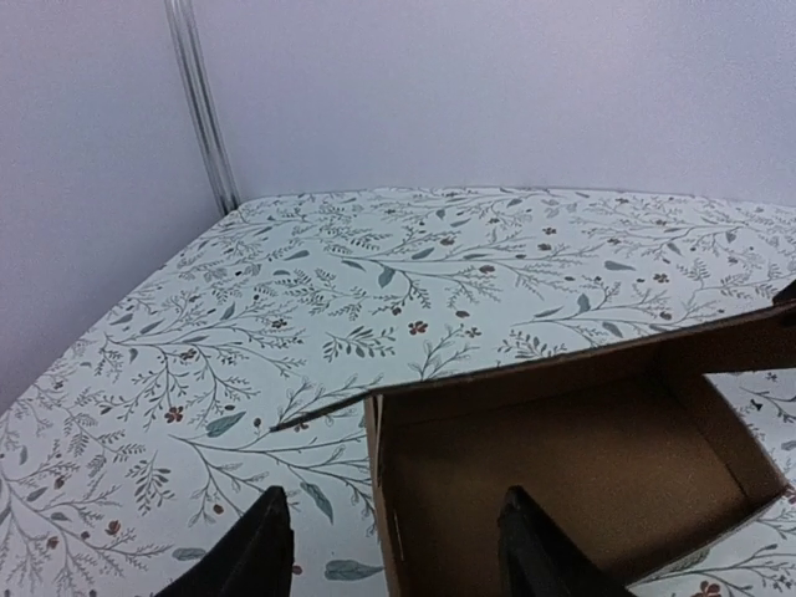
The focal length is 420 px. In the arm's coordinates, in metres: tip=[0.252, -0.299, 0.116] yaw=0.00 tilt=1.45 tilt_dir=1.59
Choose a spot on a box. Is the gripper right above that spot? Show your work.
Box: at (617, 434)
Going straight down, the gripper lands: below the picture
Offset right in the picture ≈ 0.116 m
Offset up in the picture ≈ 0.090 m
Picture right, in the arm's axes = (cos(yaw), sin(yaw)) = (cos(0.00), sin(0.00)) = (1.000, 0.000)
Picture up, in the arm's axes = (-sin(yaw), cos(yaw)) = (0.000, 1.000)
Move = offset right × picture right + offset up × picture up = 0.116 × (1.000, 0.000) + 0.090 × (0.000, 1.000) = (0.116, 0.090) m
New position = tip + move = (0.252, -0.299) + (0.116, 0.090) = (0.368, -0.209) m
Length of the move = √(0.116² + 0.090²) = 0.147 m
Lined up (within 0.02 m)? 0.147 ≥ 0.02, so no
